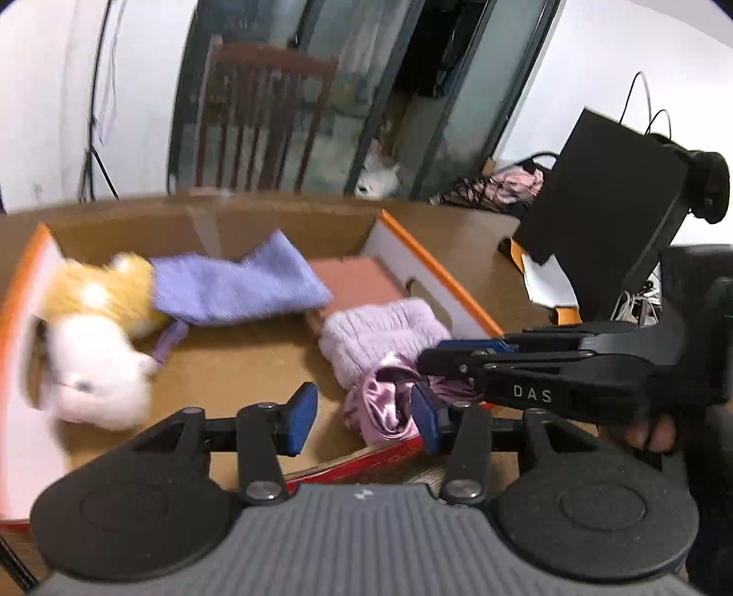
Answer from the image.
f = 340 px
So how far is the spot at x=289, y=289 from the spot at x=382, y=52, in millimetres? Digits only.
1989
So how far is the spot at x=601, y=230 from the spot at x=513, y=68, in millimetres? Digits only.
2348
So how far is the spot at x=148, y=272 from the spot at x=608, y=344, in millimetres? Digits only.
301
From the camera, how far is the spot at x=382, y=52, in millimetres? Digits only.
1586
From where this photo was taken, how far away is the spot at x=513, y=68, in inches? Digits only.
76.4
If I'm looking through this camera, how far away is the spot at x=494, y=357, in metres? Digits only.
0.172
